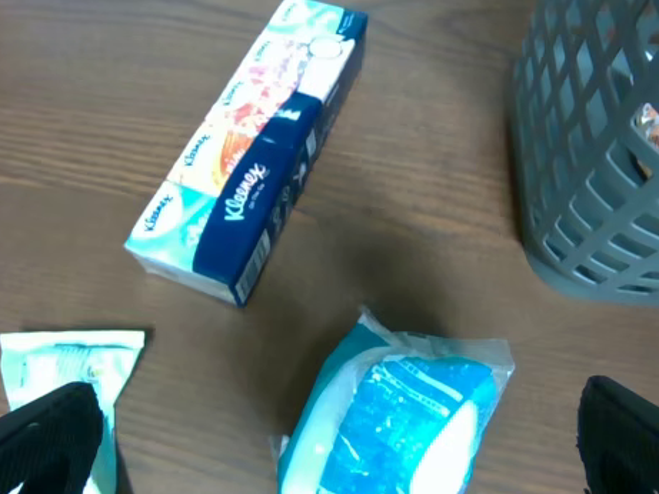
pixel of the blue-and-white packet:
(395, 423)
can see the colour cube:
no
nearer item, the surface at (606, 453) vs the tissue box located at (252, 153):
surface at (606, 453)
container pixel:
(631, 203)
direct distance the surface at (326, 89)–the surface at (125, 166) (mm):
174
